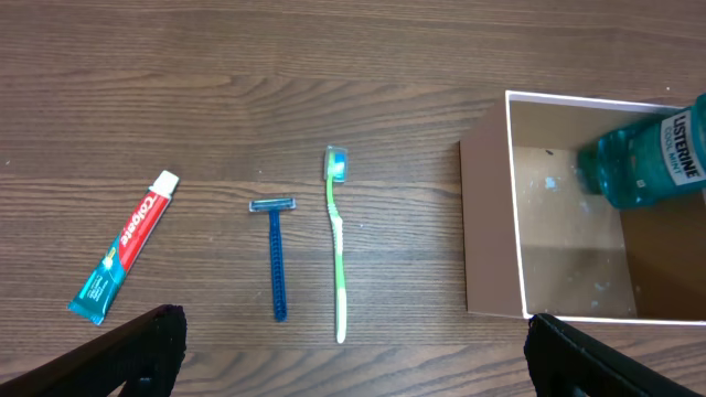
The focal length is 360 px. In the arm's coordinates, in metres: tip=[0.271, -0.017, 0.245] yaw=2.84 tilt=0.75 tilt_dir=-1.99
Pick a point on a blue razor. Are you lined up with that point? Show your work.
Blue razor: at (273, 205)
Where the gripper would land if it went straight down: (322, 310)
Gap right in the picture ≈ -0.051 m
Gap up in the picture ≈ 0.096 m
Picture right, in the arm's axes = (cos(yaw), sin(yaw)) = (cos(2.84), sin(2.84)) = (-0.955, 0.297)
Picture up, in the arm's axes = (-sin(yaw), cos(yaw)) = (-0.297, -0.955)
Move = gap right · picture right + gap up · picture up = -0.051 · (-0.955, 0.297) + 0.096 · (-0.297, -0.955) = (0.020, -0.107) m
Goal = tip + move = (0.271, -0.017) + (0.020, -0.107) = (0.291, -0.124) m
Distance to move = √(0.020² + (-0.107)²) = 0.109 m
Lined up (within 0.02 m)? 0.109 ≥ 0.02, so no
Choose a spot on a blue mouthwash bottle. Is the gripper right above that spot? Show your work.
Blue mouthwash bottle: at (641, 167)
Where the gripper would land if it went straight down: (322, 310)
Gap right in the picture ≈ 0.286 m
Gap up in the picture ≈ 0.129 m
Picture right, in the arm's axes = (cos(yaw), sin(yaw)) = (cos(2.84), sin(2.84)) = (-0.955, 0.297)
Picture up, in the arm's axes = (-sin(yaw), cos(yaw)) = (-0.297, -0.955)
Move = gap right · picture right + gap up · picture up = 0.286 · (-0.955, 0.297) + 0.129 · (-0.297, -0.955) = (-0.311, -0.038) m
Goal = tip + move = (0.271, -0.017) + (-0.311, -0.038) = (-0.040, -0.055) m
Distance to move = √((-0.311)² + (-0.038)²) = 0.313 m
Lined up (within 0.02 m)? 0.313 ≥ 0.02, so no
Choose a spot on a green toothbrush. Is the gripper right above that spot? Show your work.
Green toothbrush: at (337, 153)
Where the gripper would land if it went straight down: (322, 310)
Gap right in the picture ≈ 0.008 m
Gap up in the picture ≈ 0.154 m
Picture right, in the arm's axes = (cos(yaw), sin(yaw)) = (cos(2.84), sin(2.84)) = (-0.955, 0.297)
Picture up, in the arm's axes = (-sin(yaw), cos(yaw)) = (-0.297, -0.955)
Move = gap right · picture right + gap up · picture up = 0.008 · (-0.955, 0.297) + 0.154 · (-0.297, -0.955) = (-0.053, -0.145) m
Goal = tip + move = (0.271, -0.017) + (-0.053, -0.145) = (0.218, -0.162) m
Distance to move = √((-0.053)² + (-0.145)²) = 0.154 m
Lined up (within 0.02 m)? 0.154 ≥ 0.02, so no
